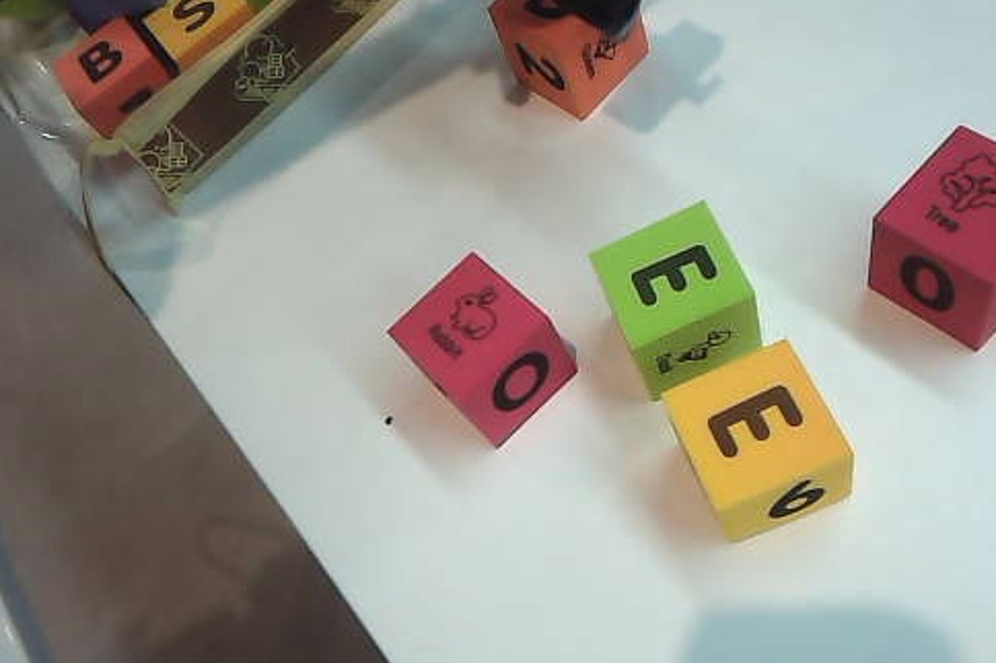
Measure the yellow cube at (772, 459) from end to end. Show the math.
True span ≈ 6.1 cm
Edge pixels: (727, 364), (798, 513)
Span in pixels = √((798 − 727)² + (513 − 364)²) = 165 px
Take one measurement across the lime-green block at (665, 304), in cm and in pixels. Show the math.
True span ≈ 5.0 cm
Edge pixels: (620, 326), (742, 270)
Span in pixels = √((742 − 620)² + (326 − 270)²) = 134 px
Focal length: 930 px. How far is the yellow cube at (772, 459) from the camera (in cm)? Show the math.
Depth = focal length × true span ÷ span in pixels = 930 × 6.1 ÷ 165 = 34.4 cm
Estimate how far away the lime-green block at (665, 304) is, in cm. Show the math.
Depth = focal length × true span ÷ span in pixels = 930 × 5.0 ÷ 134 = 34.7 cm
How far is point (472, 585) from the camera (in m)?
0.387
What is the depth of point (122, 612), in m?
1.311
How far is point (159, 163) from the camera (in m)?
0.511
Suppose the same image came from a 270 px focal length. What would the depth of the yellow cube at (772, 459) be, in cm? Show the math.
Depth = focal length × true span ÷ span in pixels = 270 × 6.1 ÷ 165 = 10.0 cm
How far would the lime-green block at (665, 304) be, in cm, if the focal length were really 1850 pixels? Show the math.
Depth = focal length × true span ÷ span in pixels = 1850 × 5.0 ÷ 134 = 69.0 cm
